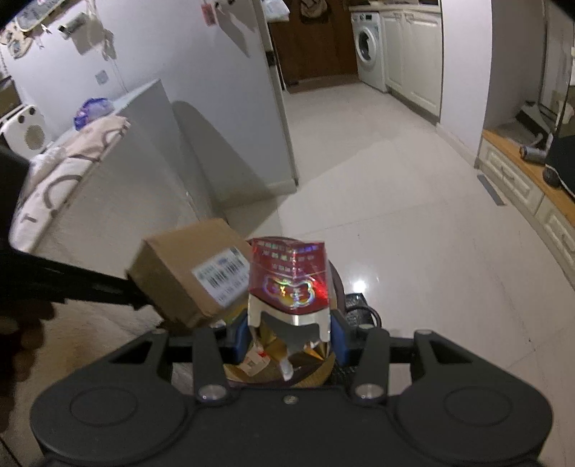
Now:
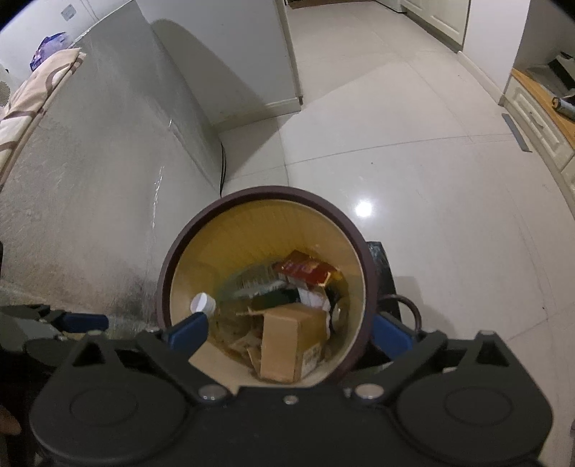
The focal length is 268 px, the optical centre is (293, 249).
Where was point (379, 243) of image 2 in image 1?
[361, 294]
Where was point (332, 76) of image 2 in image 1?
[325, 159]
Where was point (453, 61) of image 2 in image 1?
[432, 134]
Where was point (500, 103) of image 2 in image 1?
[475, 166]
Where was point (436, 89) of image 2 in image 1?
[417, 162]
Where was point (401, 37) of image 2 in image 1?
[386, 117]
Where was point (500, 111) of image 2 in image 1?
[476, 173]
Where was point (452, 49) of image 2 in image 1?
[431, 121]
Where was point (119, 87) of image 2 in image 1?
[150, 155]
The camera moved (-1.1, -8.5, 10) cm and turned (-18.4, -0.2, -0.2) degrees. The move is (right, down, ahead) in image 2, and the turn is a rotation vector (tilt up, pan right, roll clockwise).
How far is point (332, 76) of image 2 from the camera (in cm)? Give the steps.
Same point in image 1: (325, 159)
Lens distortion: too large to triangulate
Depth ~ 115.7 cm
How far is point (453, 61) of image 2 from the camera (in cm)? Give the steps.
Same point in image 1: (432, 134)
Lens distortion: too large to triangulate
Depth ~ 111.0 cm
